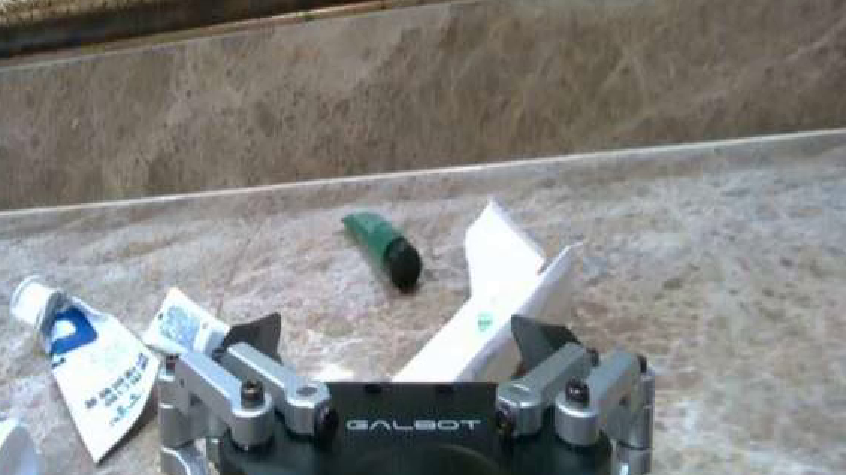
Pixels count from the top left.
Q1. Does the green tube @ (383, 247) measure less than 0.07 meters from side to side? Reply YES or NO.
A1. YES.

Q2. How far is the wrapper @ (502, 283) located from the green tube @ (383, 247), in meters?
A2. The estimated distance from the green tube @ (383, 247) to the wrapper @ (502, 283) is 0.092 meters.

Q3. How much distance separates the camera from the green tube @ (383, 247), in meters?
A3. From the viewpoint of this photo, the green tube @ (383, 247) is 0.352 meters away.

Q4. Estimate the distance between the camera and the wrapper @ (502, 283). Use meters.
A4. The z-distance from the camera to the wrapper @ (502, 283) is 0.296 meters.

